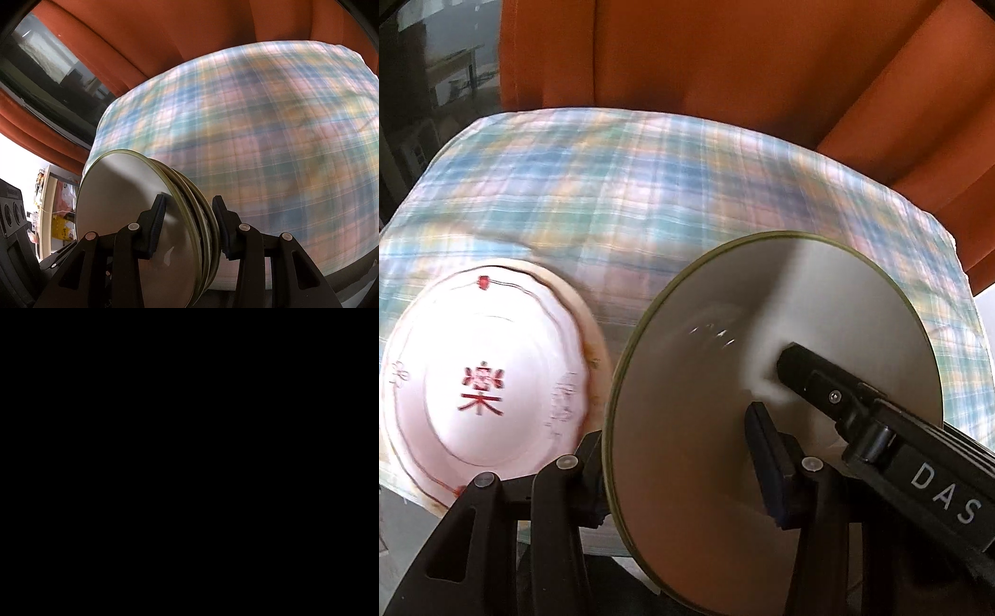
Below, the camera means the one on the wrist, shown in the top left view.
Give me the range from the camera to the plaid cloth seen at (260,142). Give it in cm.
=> 22.1
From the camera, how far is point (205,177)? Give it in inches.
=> 9.4
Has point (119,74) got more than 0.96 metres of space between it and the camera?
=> No
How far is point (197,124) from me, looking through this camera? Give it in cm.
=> 29.2
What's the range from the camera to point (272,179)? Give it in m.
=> 0.191
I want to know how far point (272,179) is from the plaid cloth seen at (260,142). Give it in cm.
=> 6.6
